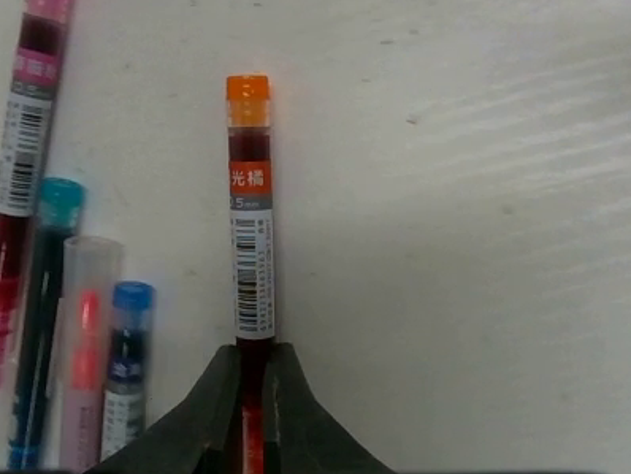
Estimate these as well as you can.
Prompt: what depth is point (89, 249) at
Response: 15 centimetres

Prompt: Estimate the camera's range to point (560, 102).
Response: 13 centimetres

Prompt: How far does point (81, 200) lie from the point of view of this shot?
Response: 16 centimetres

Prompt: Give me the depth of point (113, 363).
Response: 16 centimetres

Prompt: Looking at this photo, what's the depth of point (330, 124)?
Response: 14 centimetres

